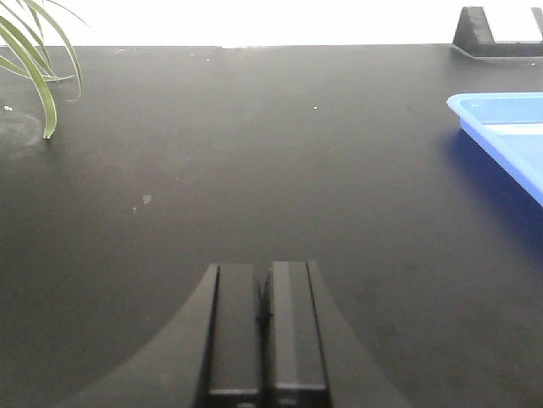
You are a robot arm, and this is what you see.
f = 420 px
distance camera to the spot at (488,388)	233 mm.
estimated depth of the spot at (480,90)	614 mm.
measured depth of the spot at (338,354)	79 mm.
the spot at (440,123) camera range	516 mm.
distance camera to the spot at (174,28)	778 mm.
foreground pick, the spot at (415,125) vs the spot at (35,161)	The spot at (35,161).
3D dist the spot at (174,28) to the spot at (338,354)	789 mm.
